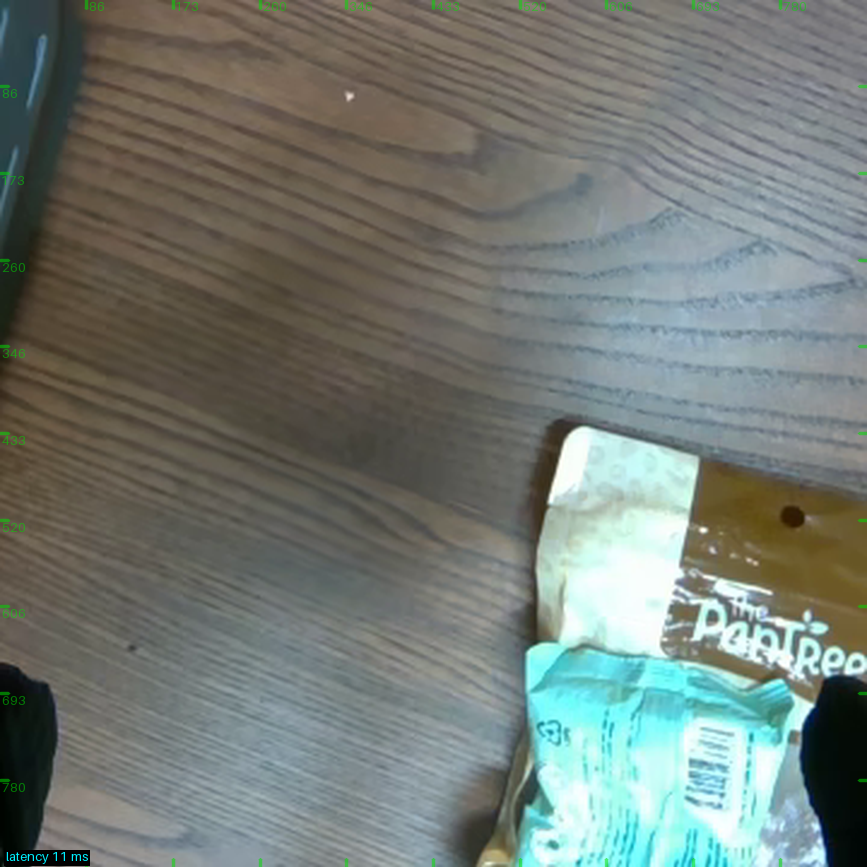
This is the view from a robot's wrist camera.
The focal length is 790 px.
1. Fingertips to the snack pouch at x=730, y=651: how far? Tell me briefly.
Close to 7.0 in.
